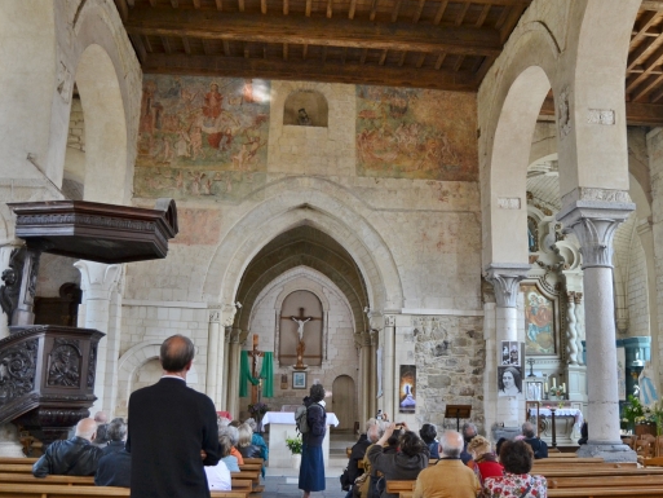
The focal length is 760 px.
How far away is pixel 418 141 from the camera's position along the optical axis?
15021mm

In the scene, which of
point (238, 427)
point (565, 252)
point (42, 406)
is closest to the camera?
point (42, 406)

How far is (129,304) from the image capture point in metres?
13.8

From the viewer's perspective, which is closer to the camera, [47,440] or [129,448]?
[129,448]

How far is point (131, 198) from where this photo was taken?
1409cm

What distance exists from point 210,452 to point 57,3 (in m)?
7.52

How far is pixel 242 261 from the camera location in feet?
47.5

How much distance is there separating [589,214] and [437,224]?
5.42 m

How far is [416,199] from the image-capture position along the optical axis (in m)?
14.8

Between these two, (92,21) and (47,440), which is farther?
(92,21)

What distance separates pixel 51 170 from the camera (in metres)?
9.02

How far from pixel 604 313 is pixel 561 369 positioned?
1105 centimetres

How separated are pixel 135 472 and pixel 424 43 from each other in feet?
38.0

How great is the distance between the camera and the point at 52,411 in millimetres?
7324

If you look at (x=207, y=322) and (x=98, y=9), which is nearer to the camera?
(x=98, y=9)

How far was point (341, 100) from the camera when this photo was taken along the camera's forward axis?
15.1 metres

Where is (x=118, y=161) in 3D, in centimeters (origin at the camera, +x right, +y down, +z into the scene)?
(-369, -152, 1335)

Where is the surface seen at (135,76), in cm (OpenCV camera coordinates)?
(-358, -314, 1407)

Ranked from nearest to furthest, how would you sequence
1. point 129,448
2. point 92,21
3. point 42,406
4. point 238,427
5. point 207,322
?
1. point 129,448
2. point 42,406
3. point 238,427
4. point 92,21
5. point 207,322

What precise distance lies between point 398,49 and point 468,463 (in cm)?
935

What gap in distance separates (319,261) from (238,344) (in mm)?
3206

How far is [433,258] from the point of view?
576 inches

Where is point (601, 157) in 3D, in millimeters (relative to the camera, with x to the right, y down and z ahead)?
(3472, -1180, 9598)
